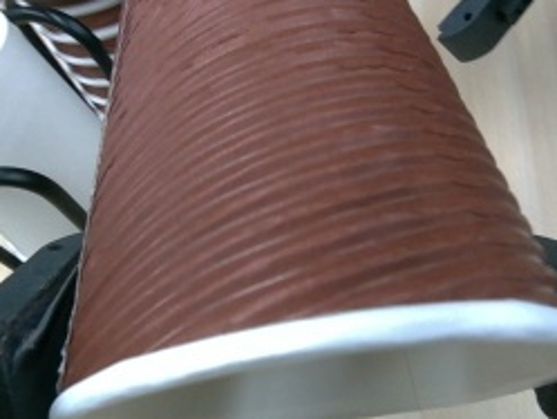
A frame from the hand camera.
**Question:** More than 12 centimetres between the camera and the cup @ (291, 175)?
**Answer:** Nope

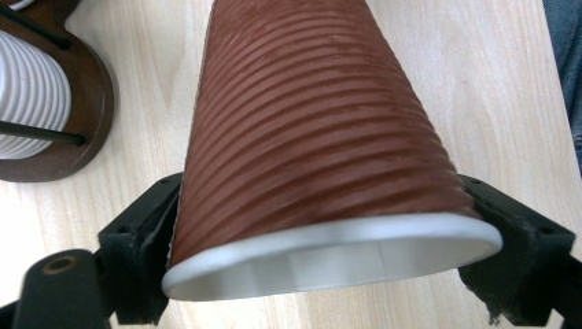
**Question:** More than 10 centimetres between the camera and the surface at (387, 110)?
**Answer:** Nope

